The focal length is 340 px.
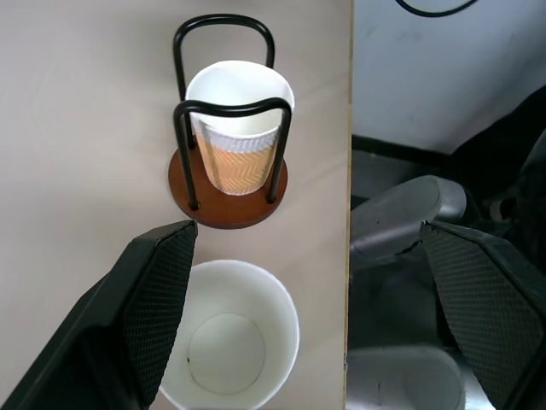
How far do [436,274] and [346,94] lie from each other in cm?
31.0

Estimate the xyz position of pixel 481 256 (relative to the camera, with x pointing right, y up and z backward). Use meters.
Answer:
(0.047, -0.011, -0.075)

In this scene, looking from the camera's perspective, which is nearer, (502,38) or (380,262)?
(380,262)

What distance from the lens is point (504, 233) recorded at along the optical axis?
0.414 m

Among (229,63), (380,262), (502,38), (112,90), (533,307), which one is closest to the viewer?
(533,307)

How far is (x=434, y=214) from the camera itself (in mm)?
428

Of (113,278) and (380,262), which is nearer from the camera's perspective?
(113,278)

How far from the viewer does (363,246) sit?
55.5cm

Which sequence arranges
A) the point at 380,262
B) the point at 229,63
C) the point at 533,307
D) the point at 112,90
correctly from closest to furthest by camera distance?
1. the point at 533,307
2. the point at 229,63
3. the point at 112,90
4. the point at 380,262

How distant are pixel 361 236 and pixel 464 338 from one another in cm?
47.5

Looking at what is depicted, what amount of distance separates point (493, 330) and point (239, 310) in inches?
7.41

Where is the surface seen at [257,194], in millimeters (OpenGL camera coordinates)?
(-14, 11, -290)

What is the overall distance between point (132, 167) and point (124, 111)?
0.067m

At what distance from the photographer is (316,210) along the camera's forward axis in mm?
298

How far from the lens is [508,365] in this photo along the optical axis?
2.64 inches

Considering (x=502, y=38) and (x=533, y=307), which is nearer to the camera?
(x=533, y=307)

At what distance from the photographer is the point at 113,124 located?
0.318 meters

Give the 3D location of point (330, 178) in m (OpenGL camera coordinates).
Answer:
(0.053, 0.027, -0.316)

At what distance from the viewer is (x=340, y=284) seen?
0.270 metres

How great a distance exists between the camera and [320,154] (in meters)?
0.328

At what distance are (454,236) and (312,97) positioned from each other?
11.91 inches

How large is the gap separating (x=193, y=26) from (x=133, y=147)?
132 millimetres

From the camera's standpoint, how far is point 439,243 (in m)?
0.094
